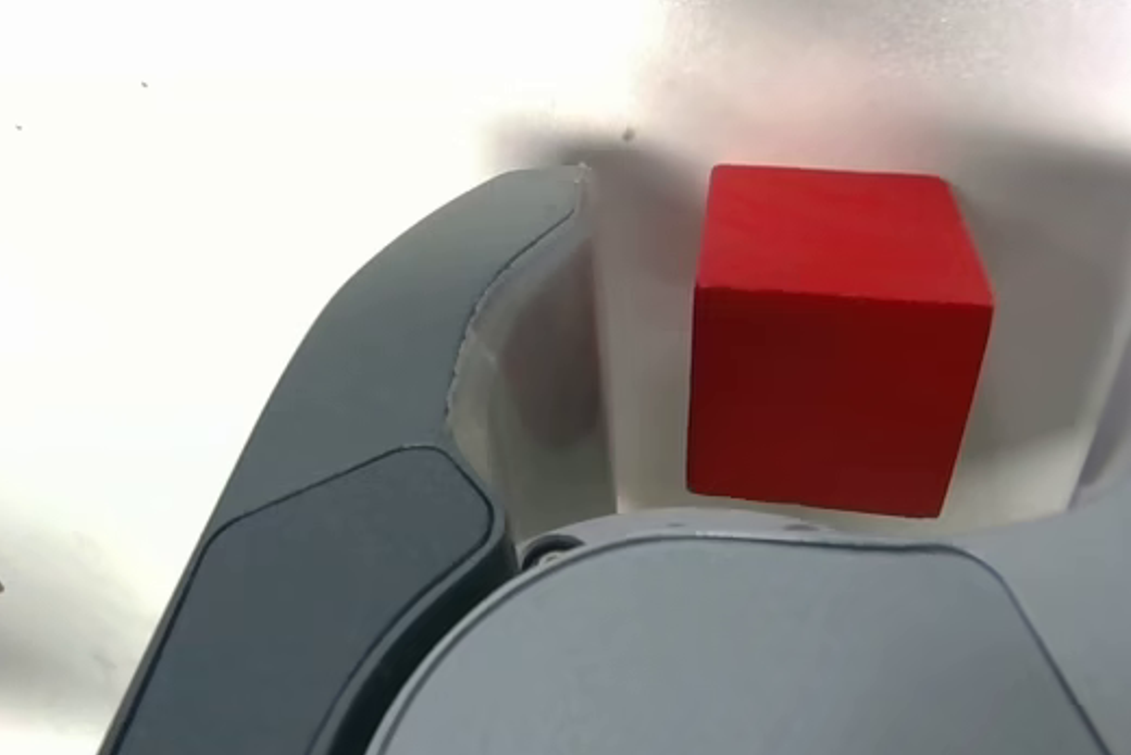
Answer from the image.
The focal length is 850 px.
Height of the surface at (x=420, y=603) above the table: 10 centimetres
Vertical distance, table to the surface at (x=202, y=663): 11 centimetres
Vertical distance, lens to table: 14 centimetres
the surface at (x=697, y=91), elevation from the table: 0 centimetres
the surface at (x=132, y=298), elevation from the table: 0 centimetres
